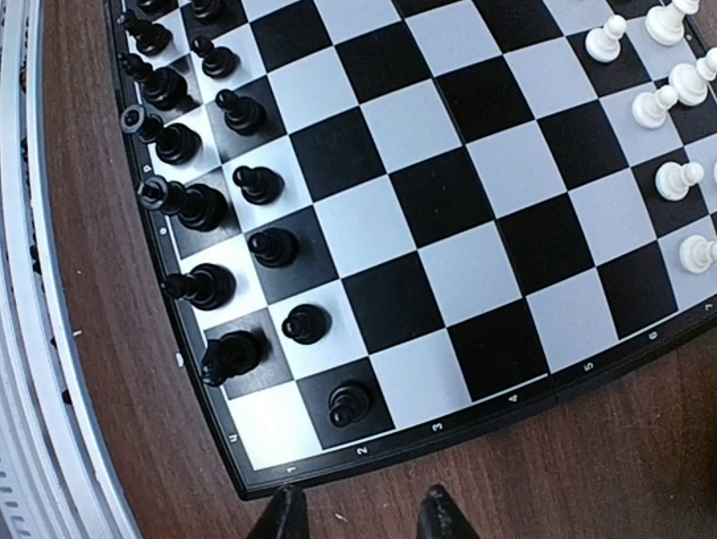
The camera is separated from the spot at x=440, y=304 by 17 cm.
Weighing the spot at x=695, y=83 against the spot at x=86, y=256 for camera distance, the nearer is the spot at x=695, y=83.
The estimated depth of the spot at x=5, y=300 from the camera is 22 cm.
